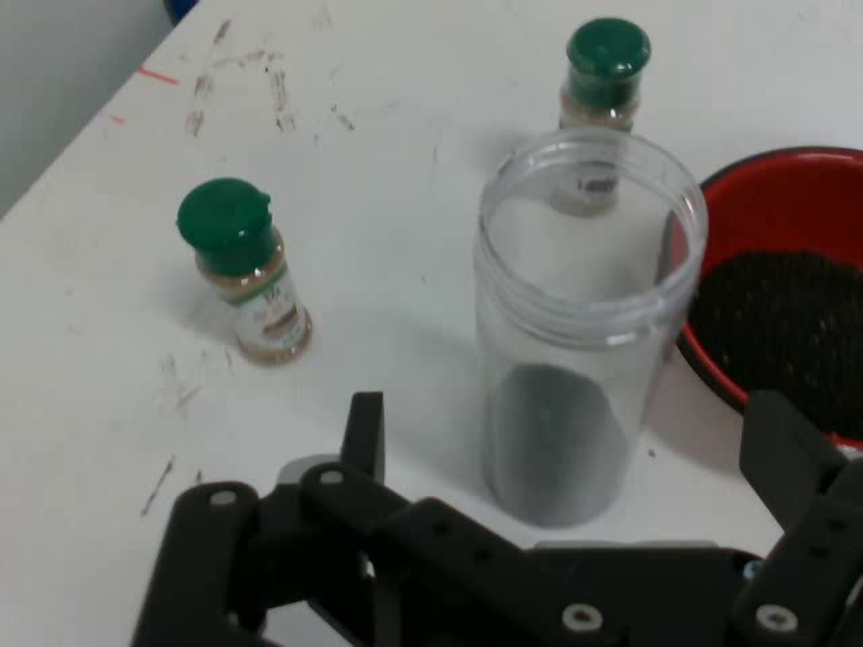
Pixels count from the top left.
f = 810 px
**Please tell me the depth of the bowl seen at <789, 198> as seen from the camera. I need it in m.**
0.387 metres.

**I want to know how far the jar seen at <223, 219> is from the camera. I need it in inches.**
12.9 inches.

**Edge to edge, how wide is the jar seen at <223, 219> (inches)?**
1.3 inches.

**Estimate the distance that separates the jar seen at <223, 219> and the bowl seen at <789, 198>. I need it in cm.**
25.9 centimetres.

